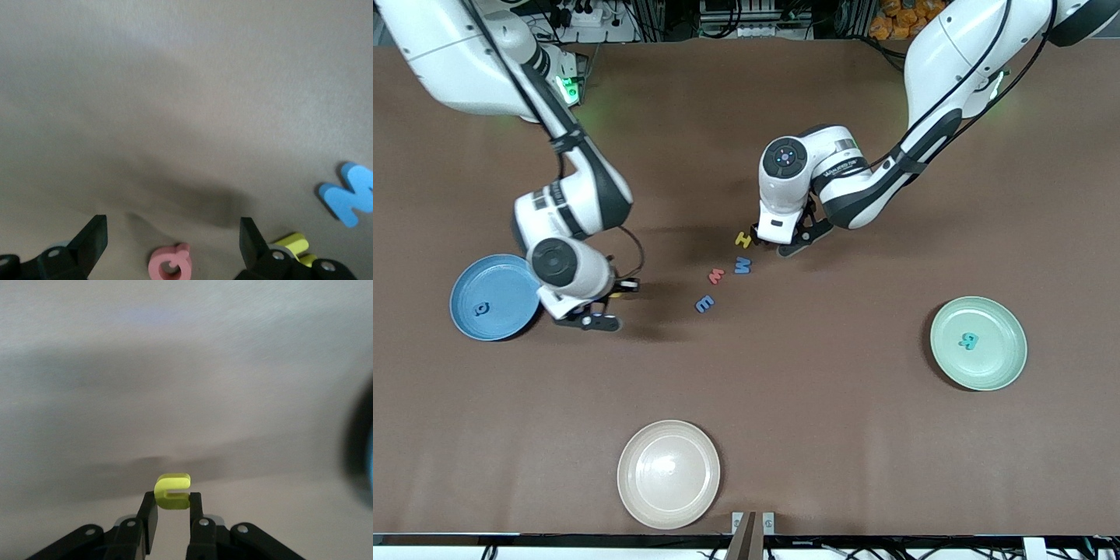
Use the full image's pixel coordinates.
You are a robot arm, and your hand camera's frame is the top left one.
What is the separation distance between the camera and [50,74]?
0.488 ft

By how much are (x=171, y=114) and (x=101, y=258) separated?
0.417 feet

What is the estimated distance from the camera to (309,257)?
160 mm

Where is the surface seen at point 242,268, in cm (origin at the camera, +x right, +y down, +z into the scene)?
(4.1, 9.5, 16.9)

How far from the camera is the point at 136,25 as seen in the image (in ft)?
0.451

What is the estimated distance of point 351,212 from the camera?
0.145 metres

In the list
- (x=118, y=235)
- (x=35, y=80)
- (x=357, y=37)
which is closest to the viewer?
(x=357, y=37)

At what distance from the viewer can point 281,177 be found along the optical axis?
0.151m

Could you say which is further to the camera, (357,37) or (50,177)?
(50,177)

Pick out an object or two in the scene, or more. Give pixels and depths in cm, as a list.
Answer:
- pink letter (169, 264): 16.4 cm

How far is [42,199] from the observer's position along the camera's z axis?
170mm

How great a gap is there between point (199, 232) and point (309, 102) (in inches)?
4.55

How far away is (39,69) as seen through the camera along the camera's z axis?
5.85 inches

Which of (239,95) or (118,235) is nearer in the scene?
(239,95)

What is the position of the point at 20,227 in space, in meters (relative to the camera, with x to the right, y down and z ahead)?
(-0.133, 0.067, 0.177)

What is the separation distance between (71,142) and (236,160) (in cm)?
11.5

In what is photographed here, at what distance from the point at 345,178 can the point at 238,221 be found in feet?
0.247

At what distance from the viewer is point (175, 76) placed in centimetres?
14.2
